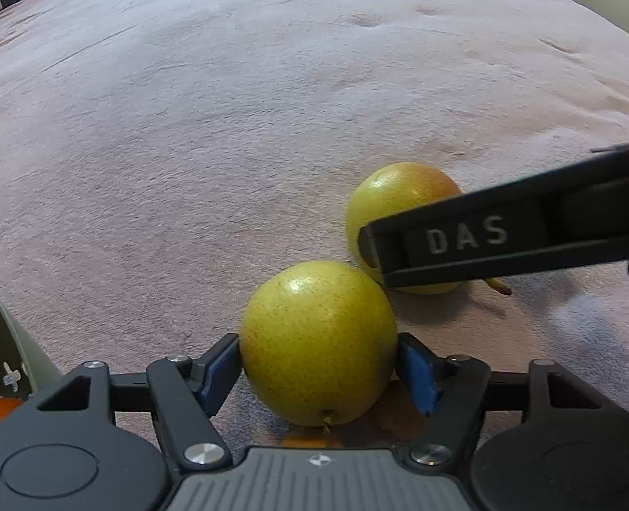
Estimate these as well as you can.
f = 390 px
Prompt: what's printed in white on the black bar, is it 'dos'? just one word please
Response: das

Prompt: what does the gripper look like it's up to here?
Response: it seems to be grasping a piece of fruit to pick it up off the soft cloth.

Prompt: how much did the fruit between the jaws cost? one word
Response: unknown

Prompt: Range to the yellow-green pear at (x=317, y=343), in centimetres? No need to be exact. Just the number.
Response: 12

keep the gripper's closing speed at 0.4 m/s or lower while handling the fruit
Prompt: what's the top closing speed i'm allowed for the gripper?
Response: the closing speed should stay at or below 0.4 m/s.

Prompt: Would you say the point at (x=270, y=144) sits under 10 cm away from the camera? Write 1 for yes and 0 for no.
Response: 0

